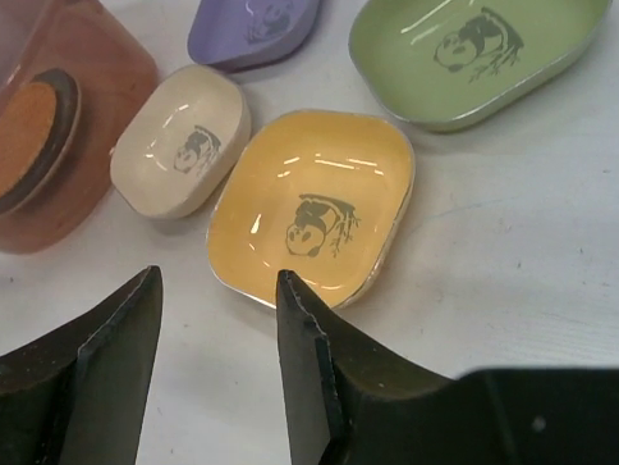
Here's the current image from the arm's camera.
Lateral offset direction of the yellow dish near (313,208) relative to the TCP: left or right? Return JSON. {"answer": "right"}
what's the side-to-side gap from the fingers to the bin near (22,64)
I need it in mm. Return JSON. Positive means right. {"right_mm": -178}
By how much should the gripper move forward to bring its tips level with the yellow dish near (313,208) in mm? Return JSON. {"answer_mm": 166}
fingertips to the bin near (22,64), forward component along the gripper's axis only in mm? Return JSON. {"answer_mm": 285}
